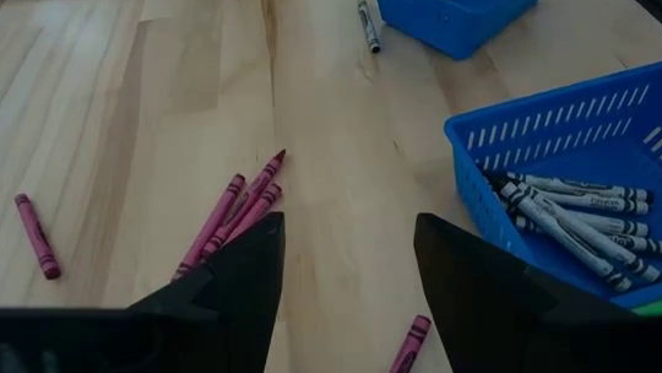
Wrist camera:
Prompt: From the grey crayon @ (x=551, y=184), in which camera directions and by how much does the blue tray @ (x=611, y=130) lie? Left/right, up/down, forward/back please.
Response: 1.9 inches to the right, 1.3 inches up, 0.6 inches forward

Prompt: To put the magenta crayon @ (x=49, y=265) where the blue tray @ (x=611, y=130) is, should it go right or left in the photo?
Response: right

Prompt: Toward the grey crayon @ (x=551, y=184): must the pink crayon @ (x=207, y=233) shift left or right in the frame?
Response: right

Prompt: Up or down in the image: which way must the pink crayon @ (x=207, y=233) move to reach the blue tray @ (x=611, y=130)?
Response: up

